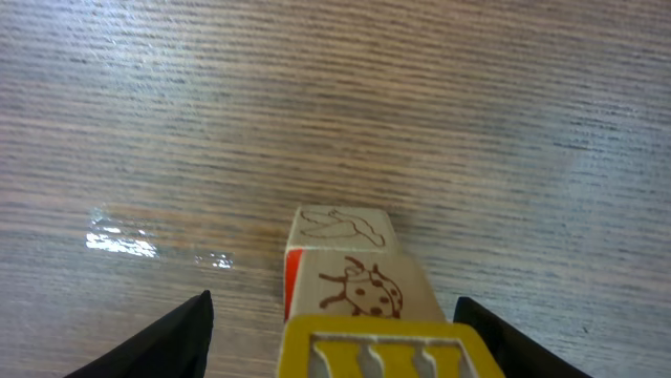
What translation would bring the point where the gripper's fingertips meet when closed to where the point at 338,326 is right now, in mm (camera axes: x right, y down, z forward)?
(1, -10, -35)

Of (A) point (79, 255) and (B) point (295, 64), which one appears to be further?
(A) point (79, 255)

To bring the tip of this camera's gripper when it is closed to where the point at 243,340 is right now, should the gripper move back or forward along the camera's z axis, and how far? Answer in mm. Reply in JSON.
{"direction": "forward", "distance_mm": 36}

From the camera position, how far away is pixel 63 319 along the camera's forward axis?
0.423 ft

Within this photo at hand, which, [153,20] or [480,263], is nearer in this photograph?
[153,20]

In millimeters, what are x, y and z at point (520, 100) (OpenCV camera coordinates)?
(57, -26, 102)

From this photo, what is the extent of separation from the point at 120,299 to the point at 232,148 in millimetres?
74

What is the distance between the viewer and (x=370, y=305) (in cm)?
6.9

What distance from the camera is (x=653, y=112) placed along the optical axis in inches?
4.03

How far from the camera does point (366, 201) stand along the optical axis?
0.369 feet

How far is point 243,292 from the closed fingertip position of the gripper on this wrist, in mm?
44

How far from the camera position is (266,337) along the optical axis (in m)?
0.130

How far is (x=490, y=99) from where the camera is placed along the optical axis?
0.334ft

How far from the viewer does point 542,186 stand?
0.361ft

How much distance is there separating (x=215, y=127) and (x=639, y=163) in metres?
0.134

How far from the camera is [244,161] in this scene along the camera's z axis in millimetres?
109

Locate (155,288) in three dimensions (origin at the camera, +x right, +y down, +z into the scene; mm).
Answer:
(-65, 37, 124)

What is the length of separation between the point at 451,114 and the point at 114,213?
115 millimetres

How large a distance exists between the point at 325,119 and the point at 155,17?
5.6cm

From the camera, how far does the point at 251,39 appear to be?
3.84 inches

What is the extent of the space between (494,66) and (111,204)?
0.425ft

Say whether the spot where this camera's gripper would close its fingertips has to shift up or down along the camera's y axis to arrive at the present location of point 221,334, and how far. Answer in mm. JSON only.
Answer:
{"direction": "down", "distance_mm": 21}

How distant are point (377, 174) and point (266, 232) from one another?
42 mm

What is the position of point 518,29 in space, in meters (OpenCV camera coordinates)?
(0.053, -0.045, 0.096)
